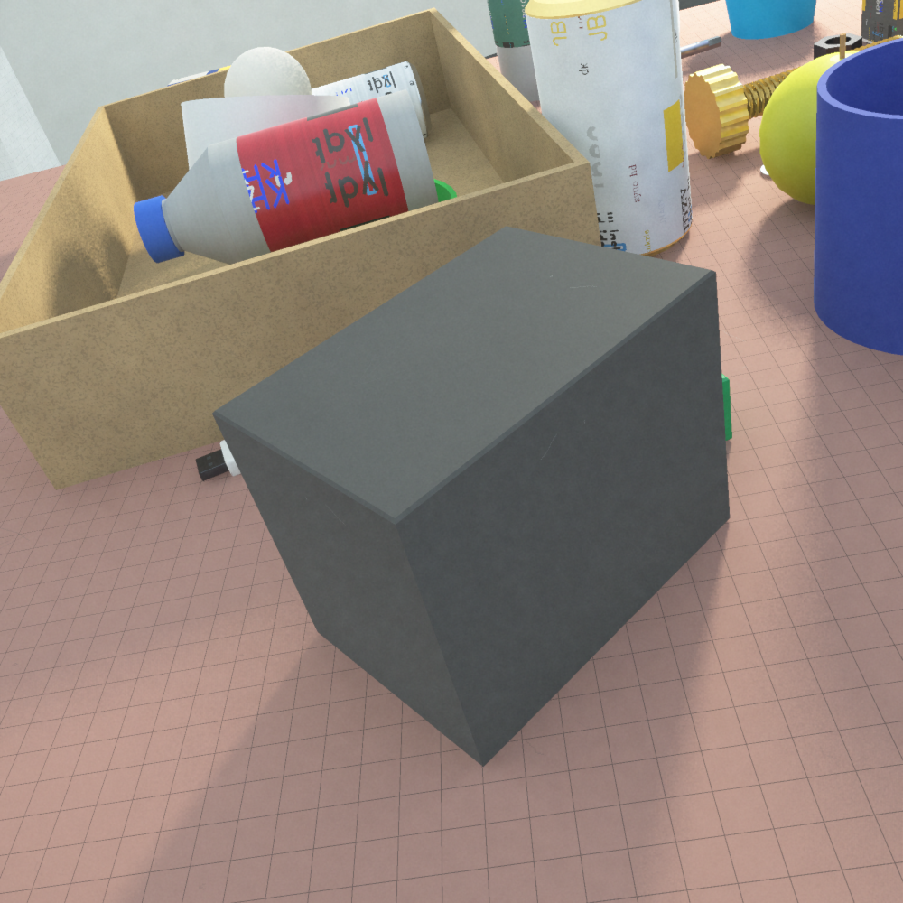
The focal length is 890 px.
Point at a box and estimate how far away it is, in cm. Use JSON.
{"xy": [494, 470], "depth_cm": 20.1}
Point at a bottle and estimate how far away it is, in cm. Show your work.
Location: (293, 184)
Endpoints: (138, 228), (424, 144)
Size in pixels = √((424 - 138)² + (228 - 144)²) = 298 px
Physical size ≈ 14.1 cm
Depth = focal length × physical size / size in pixels = 890 × 14.1 / 298 = 42.1 cm
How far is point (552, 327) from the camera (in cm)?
23.1
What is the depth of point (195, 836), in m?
0.24
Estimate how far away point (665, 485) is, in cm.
25.4
